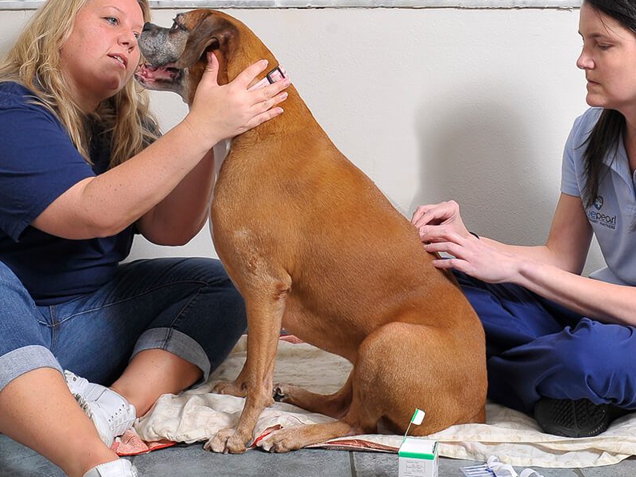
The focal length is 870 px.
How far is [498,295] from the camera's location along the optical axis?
7.72ft

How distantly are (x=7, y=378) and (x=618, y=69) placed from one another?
1.52 m

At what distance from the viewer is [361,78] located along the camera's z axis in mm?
2855

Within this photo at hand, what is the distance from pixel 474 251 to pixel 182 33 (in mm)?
874

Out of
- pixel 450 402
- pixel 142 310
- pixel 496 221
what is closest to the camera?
pixel 450 402

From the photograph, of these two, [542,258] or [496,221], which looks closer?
[542,258]

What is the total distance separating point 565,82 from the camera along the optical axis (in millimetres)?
2850

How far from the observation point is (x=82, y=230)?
204 centimetres

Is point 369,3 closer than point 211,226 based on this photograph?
No

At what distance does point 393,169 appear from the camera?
292 centimetres

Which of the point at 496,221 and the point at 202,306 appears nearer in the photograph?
the point at 202,306

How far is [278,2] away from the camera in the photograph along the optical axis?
2.80 m

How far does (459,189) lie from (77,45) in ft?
4.38

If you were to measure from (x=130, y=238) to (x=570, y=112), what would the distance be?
1486 mm

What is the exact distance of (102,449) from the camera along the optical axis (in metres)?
1.72

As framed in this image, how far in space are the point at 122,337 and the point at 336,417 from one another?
2.06ft

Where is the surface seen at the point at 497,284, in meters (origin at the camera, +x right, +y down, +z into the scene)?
(0.49, 0.13, 2.38)

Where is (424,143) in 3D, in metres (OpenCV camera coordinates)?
(0.36, -0.32, 2.90)

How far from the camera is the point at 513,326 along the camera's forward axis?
228cm

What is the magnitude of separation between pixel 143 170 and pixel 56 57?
503mm

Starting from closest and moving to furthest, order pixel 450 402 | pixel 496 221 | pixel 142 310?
pixel 450 402 < pixel 142 310 < pixel 496 221

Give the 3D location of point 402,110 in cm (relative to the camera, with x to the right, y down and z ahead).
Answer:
(28, -42, 288)

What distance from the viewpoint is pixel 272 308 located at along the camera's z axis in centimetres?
205
